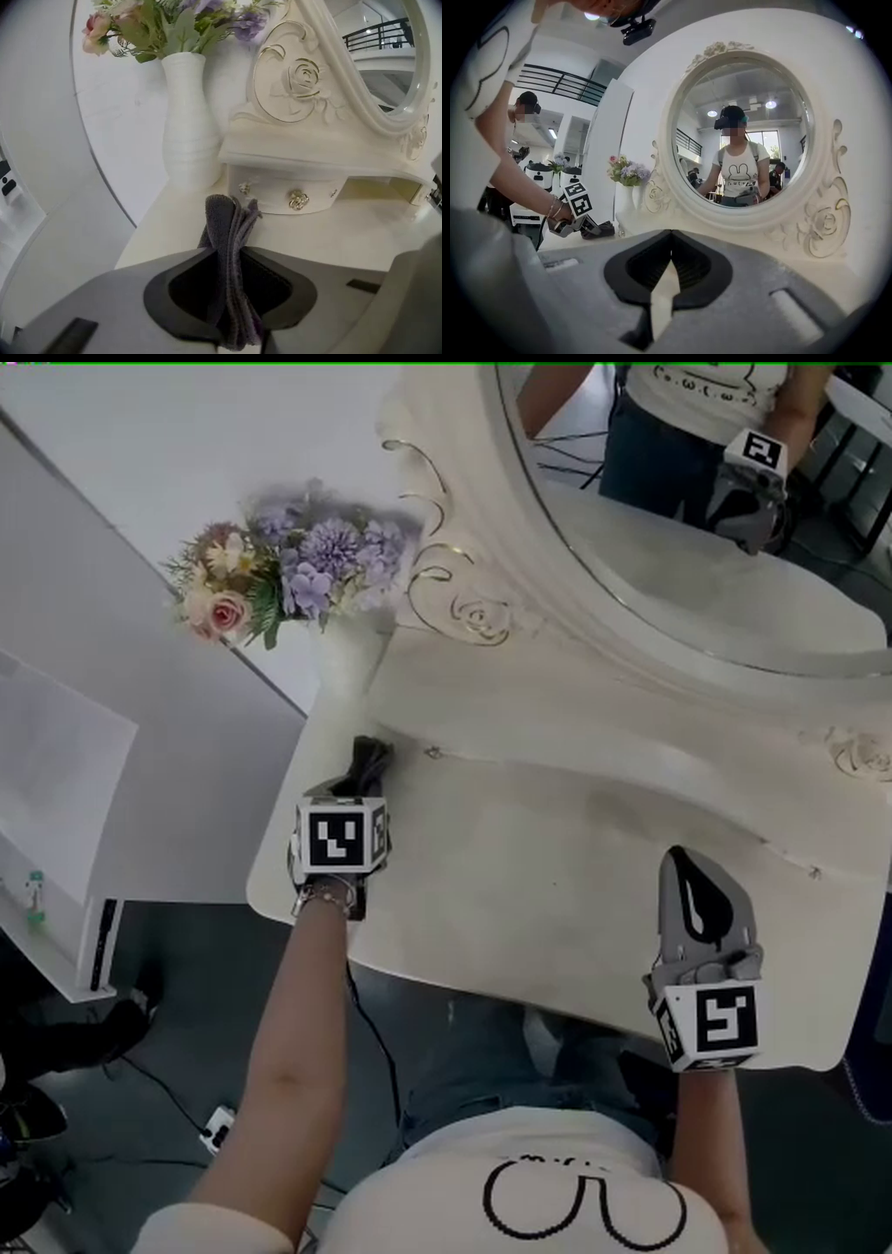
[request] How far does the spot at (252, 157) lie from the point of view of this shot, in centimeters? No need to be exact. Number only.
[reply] 12
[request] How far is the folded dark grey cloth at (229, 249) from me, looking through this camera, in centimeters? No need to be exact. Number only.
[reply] 9
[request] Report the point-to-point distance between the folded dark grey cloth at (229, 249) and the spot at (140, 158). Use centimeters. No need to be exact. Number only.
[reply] 36
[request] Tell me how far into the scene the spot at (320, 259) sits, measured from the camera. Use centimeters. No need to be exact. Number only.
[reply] 10
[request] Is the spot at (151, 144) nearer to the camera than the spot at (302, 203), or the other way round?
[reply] spot at (302, 203)
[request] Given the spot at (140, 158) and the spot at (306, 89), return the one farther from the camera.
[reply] spot at (140, 158)
